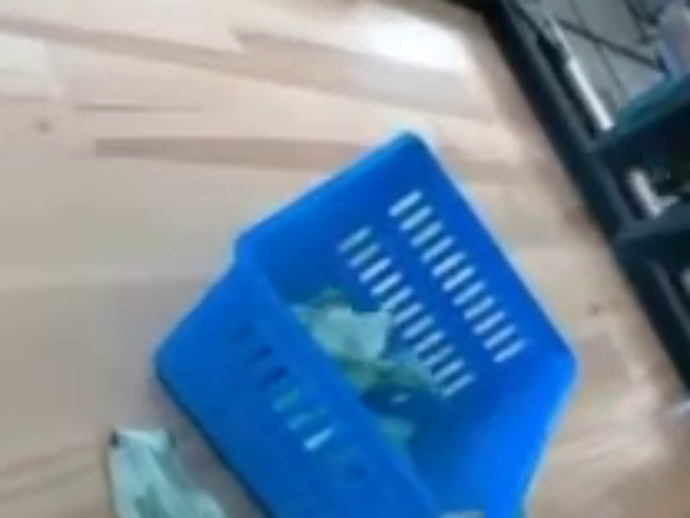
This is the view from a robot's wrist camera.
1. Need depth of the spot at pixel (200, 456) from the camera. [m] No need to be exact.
0.32 metres
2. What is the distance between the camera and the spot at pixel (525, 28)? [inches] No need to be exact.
31 inches
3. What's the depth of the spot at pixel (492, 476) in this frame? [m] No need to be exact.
0.34 metres
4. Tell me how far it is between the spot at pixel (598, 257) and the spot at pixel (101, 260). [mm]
431 millimetres
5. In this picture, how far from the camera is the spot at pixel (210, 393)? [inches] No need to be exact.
12 inches
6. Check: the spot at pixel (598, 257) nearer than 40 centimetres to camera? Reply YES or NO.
NO
